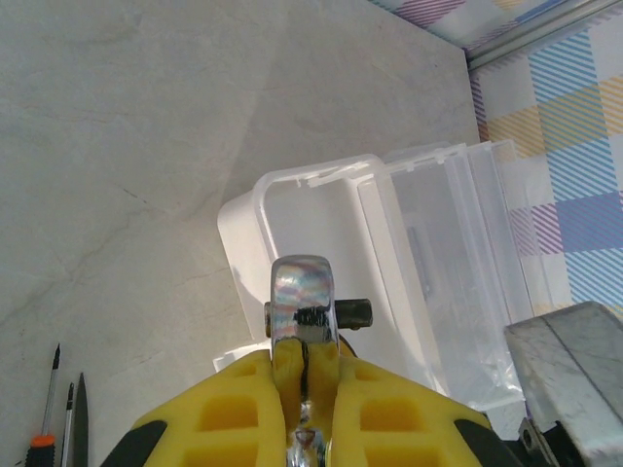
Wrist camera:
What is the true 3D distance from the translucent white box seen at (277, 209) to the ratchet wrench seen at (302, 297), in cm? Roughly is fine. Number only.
26
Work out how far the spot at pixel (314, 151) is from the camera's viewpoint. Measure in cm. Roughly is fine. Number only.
39
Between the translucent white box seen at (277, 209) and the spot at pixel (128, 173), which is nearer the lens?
spot at pixel (128, 173)
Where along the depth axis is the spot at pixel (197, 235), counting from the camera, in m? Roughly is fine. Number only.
0.29
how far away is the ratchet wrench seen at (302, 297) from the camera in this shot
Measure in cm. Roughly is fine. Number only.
9
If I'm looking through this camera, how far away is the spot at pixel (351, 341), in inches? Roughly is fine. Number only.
15
